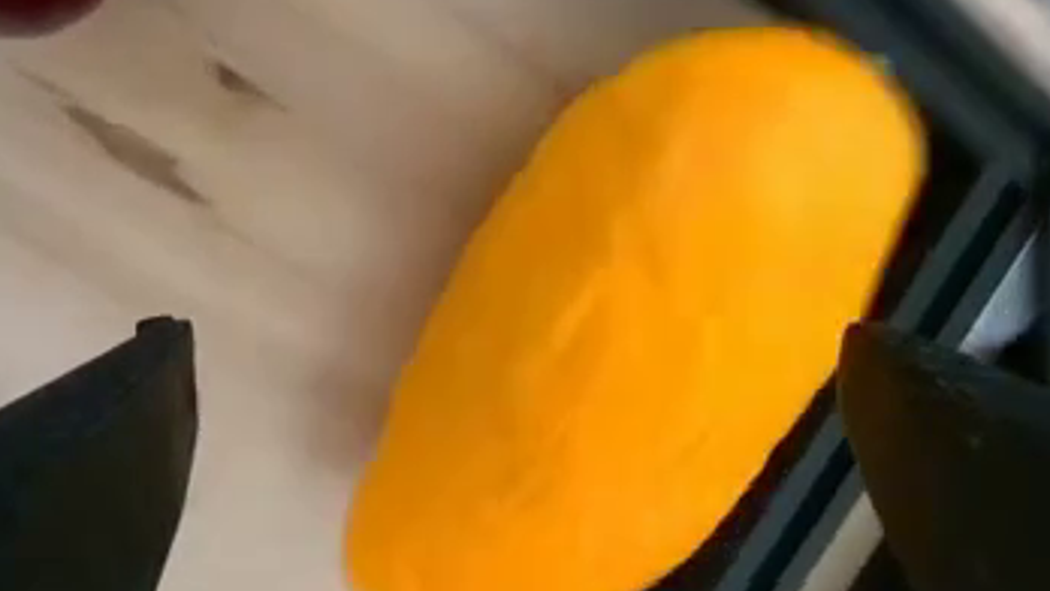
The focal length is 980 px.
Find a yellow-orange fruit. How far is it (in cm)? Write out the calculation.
Pixel: (647, 351)
Edge pixels: (470, 235), (779, 441)
Apparent span = sqrt((779 - 470)^2 + (441 - 235)^2) = 371 px
True span ≈ 5.9 cm
Depth = focal length * true span / apparent span = 980 * 5.9 / 371 = 15.6 cm
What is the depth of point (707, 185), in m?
0.143
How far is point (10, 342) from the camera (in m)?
0.162
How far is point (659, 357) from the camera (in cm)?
14.3
